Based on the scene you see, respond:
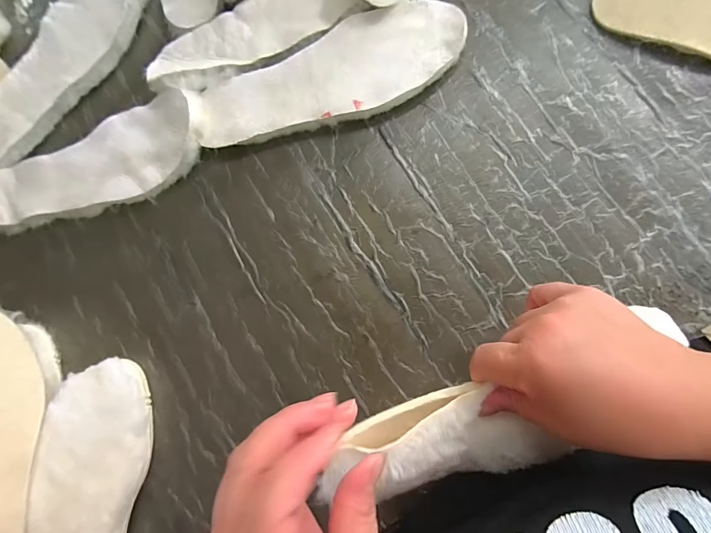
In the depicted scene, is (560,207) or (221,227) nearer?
(560,207)

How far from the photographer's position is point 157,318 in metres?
0.390

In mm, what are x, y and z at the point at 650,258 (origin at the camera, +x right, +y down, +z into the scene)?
(244, -7, 292)

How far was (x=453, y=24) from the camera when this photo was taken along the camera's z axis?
33.8 centimetres

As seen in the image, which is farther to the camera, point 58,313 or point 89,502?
point 58,313

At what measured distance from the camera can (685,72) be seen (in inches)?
11.83

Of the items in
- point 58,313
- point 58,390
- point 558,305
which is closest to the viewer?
point 558,305

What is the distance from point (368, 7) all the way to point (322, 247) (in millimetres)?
231

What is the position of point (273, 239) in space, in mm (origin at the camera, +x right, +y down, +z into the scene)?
(-78, -26, 372)

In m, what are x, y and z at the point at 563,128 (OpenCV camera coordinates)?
(0.186, -0.123, 0.322)

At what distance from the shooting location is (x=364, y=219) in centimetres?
35.6

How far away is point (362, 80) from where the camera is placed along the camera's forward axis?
13.92 inches

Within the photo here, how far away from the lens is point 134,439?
0.356 meters

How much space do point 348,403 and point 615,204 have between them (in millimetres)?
279

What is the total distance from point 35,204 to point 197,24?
0.251 meters

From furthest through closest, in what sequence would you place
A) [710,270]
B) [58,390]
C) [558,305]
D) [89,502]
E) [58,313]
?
[58,313] → [58,390] → [89,502] → [710,270] → [558,305]

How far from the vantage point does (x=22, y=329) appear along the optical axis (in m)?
0.388

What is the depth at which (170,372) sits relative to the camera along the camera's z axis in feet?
1.253

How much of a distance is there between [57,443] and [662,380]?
1.527 feet

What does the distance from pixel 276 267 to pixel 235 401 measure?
133 millimetres

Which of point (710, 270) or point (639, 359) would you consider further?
point (710, 270)

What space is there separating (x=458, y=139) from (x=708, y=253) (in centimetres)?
22.5

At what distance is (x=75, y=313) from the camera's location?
41.4cm
